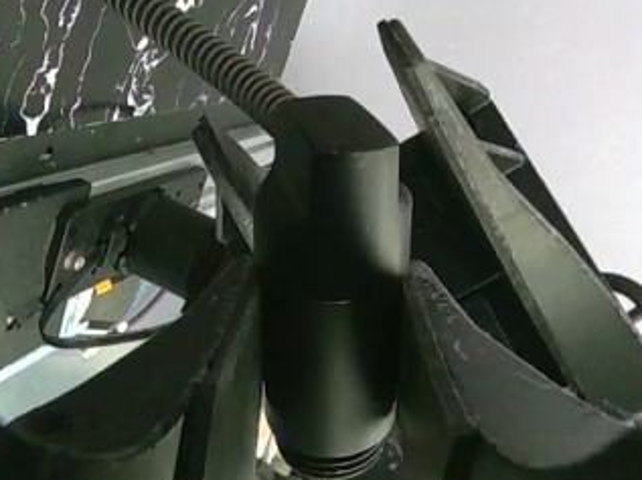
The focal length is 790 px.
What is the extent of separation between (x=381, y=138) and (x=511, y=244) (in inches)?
3.43

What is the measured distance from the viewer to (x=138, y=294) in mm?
657

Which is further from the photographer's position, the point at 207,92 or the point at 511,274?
the point at 207,92

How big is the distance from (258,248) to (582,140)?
27.08 inches

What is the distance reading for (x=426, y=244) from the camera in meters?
0.232

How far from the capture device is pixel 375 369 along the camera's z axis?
13.2cm

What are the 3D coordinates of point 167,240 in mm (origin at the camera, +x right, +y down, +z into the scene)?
(-109, -1, 566)

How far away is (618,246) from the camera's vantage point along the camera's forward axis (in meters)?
0.771

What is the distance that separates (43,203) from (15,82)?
92 millimetres

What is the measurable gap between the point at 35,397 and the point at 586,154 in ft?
1.745

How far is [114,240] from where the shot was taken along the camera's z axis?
1.842ft

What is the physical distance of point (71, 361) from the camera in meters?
0.606

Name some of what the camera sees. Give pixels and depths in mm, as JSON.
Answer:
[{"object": "smooth black cylindrical hose fitting", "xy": [331, 256], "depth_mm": 121}]

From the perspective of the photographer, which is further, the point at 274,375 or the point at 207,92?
the point at 207,92

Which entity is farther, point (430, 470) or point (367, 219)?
point (367, 219)

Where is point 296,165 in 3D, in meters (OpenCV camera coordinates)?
(-0.004, -0.011, 0.119)

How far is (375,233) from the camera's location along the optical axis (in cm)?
12.1

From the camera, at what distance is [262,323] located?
0.129m
